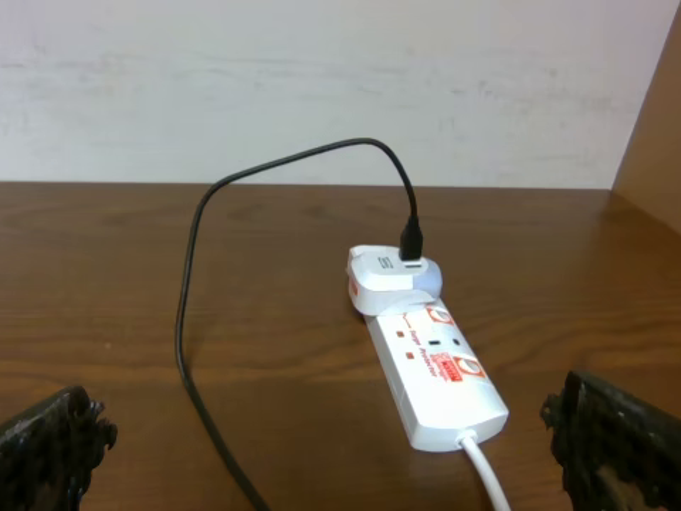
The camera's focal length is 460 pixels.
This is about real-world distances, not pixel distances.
Let me check the distance from point (101, 452) to point (593, 223). Use a full sentence. From point (101, 452) to point (593, 223) it is 61.9 cm.
Hey, which is nearer the camera, point (101, 452) or point (375, 115)? Use a full sentence. From the camera's viewpoint, the closer of point (101, 452) and point (375, 115) is point (101, 452).
What's the distance from my viewpoint to point (383, 320)? Use a full sentence. From where the picture was taken, point (383, 320) is about 34.6 cm away.
For this image, determine the depth of point (166, 444). Use a full sentence. Point (166, 444) sits 26.3 cm from the camera.
